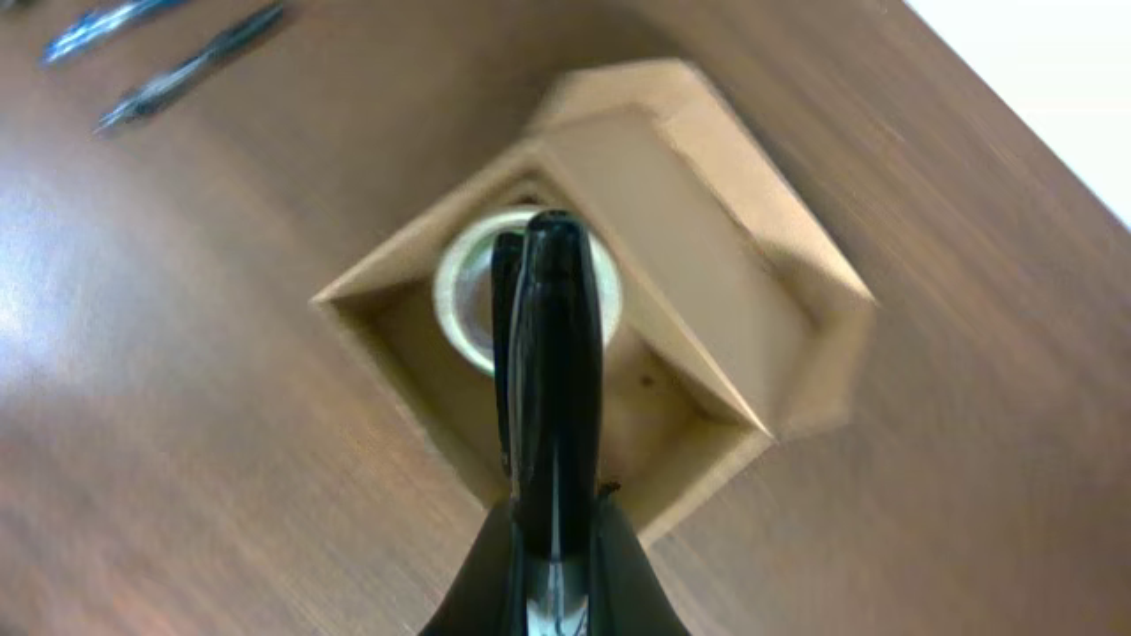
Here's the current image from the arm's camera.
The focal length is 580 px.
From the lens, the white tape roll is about 296 mm away.
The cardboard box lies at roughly 331 mm from the camera.
